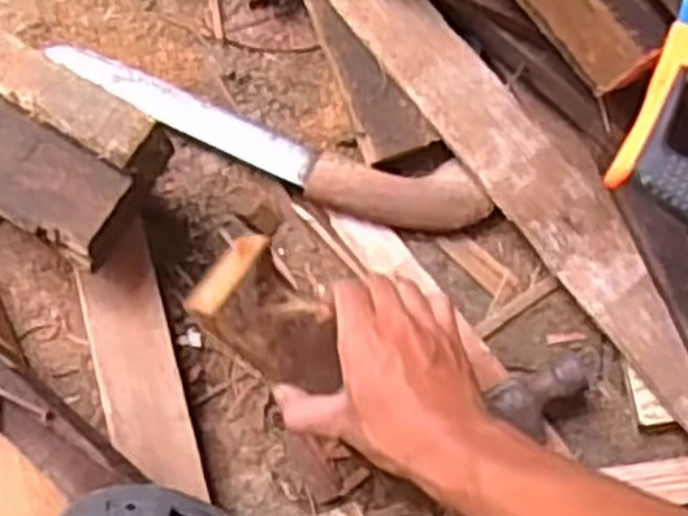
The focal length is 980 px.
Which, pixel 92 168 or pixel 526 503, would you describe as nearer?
pixel 526 503

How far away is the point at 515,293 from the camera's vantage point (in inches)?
28.13

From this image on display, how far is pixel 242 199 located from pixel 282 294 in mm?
141

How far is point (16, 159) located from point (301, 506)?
0.309 m

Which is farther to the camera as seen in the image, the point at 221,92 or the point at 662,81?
the point at 221,92

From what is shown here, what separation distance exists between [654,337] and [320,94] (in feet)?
0.969

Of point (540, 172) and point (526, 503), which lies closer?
point (526, 503)

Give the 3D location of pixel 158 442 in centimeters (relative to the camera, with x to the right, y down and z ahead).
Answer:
(-12.5, 12.4, 65.4)

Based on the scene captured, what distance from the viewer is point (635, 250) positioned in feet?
2.250

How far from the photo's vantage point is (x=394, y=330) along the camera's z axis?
560 mm

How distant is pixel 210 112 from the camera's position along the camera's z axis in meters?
0.724

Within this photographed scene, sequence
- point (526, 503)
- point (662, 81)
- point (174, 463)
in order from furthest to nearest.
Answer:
1. point (174, 463)
2. point (662, 81)
3. point (526, 503)

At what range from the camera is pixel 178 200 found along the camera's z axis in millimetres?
738

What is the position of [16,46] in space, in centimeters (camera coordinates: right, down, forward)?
(-21.2, -13.7, 61.7)

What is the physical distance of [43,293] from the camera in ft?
2.308

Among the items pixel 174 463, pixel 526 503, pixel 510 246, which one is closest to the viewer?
pixel 526 503

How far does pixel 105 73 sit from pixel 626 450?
47.1cm

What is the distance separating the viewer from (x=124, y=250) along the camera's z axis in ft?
2.201

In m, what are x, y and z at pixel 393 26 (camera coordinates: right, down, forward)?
(0.035, -0.163, 0.686)

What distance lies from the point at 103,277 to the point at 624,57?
1.194ft

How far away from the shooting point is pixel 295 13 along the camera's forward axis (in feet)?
2.413

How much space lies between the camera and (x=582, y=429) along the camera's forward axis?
705 millimetres

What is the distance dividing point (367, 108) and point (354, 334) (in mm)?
203
